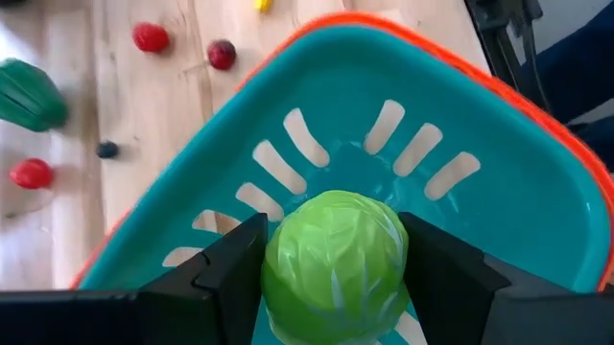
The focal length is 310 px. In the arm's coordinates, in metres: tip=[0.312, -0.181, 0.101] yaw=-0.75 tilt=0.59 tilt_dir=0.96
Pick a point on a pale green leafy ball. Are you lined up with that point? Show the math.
Pale green leafy ball: at (334, 264)
Spot straight below the gripper: (337, 229)
Error right in the picture ≈ 0.000 m
Error up in the picture ≈ -0.010 m
Picture right, in the arm's axes = (cos(yaw), sin(yaw)) = (cos(-0.75), sin(-0.75)) = (0.732, -0.682)
Picture up, in the arm's axes = (-sin(yaw), cos(yaw)) = (0.682, 0.732)
Move = error right × picture right + error up × picture up = 0.000 × (0.732, -0.682) + (-0.010) × (0.682, 0.732) = (-0.007, -0.007) m
New position = tip + move = (0.312, -0.181) + (-0.007, -0.007) = (0.305, -0.188) m
Distance to move = √((-0.007)² + (-0.007)²) = 0.010 m
Lined up (within 0.02 m)? 0.010 < 0.02, so yes
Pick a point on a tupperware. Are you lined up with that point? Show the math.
Tupperware: at (499, 220)
Spot straight below the gripper: (337, 229)
Error right in the picture ≈ 0.094 m
Error up in the picture ≈ 0.009 m
Picture right, in the arm's axes = (cos(yaw), sin(yaw)) = (cos(-0.75), sin(-0.75)) = (0.732, -0.682)
Picture up, in the arm's axes = (-sin(yaw), cos(yaw)) = (0.682, 0.732)
Move = error right × picture right + error up × picture up = 0.094 × (0.732, -0.682) + 0.009 × (0.682, 0.732) = (0.075, -0.058) m
New position = tip + move = (0.312, -0.181) + (0.075, -0.058) = (0.387, -0.239) m
Distance to move = √(0.075² + (-0.058)²) = 0.095 m
Lined up (within 0.02 m)? 0.095 ≥ 0.02, so no
